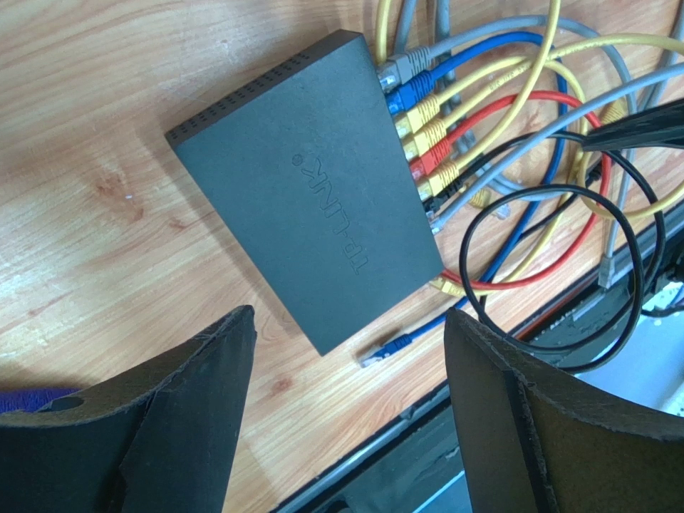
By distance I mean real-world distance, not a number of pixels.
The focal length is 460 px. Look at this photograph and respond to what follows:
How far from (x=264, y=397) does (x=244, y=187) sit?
0.163 m

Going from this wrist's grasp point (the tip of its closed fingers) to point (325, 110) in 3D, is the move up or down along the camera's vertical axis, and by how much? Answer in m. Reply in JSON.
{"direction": "up", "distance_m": 0.091}

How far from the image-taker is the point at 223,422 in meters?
0.112

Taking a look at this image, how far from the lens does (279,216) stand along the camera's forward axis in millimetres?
235

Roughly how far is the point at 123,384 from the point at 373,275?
20.7 cm

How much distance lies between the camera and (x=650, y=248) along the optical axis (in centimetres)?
53.6

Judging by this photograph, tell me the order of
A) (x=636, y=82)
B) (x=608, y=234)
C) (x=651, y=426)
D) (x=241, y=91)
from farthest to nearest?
(x=608, y=234) → (x=636, y=82) → (x=241, y=91) → (x=651, y=426)

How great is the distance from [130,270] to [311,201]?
97 mm

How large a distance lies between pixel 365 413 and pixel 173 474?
32.0 cm

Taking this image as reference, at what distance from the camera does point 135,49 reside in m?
0.196

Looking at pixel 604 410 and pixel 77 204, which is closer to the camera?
pixel 604 410

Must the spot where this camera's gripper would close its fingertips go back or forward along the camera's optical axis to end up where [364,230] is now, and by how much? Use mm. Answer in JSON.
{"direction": "forward", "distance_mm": 116}

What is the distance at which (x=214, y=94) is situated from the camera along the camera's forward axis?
8.64 inches

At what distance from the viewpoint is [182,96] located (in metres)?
0.213

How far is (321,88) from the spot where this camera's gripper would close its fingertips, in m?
0.120

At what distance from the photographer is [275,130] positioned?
21.4cm

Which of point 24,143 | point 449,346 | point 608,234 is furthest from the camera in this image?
point 608,234

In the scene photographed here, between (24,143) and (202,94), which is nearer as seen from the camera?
(24,143)

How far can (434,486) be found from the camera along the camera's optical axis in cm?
49.3

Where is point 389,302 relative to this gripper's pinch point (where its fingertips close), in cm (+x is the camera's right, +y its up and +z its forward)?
(2.8, -0.9, 14.9)

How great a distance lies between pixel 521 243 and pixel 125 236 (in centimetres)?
31.5

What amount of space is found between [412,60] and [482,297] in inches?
8.96

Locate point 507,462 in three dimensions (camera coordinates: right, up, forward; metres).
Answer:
(0.032, -0.040, 0.087)

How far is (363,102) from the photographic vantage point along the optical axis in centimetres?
23.1

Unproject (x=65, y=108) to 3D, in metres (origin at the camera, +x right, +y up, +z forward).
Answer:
(-0.114, 0.061, 0.192)

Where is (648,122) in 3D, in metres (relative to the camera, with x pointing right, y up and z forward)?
(0.105, 0.046, 0.156)

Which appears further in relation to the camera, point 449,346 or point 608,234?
point 608,234
